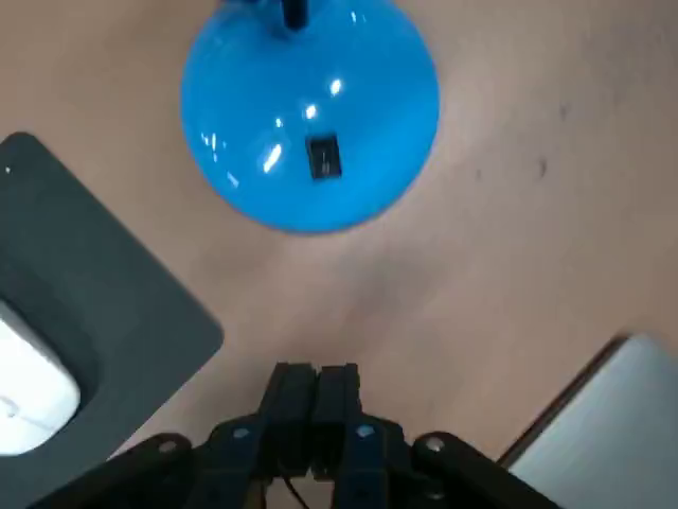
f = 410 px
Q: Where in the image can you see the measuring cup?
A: I can't see the measuring cup here.
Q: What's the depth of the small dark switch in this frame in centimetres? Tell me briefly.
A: From the lens, the small dark switch is about 21.3 cm away.
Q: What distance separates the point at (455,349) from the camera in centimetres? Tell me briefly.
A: The point at (455,349) appears at a camera distance of 22.9 cm.
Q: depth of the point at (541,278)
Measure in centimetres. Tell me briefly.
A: From the viewpoint of this photo, the point at (541,278) is 23.0 cm away.
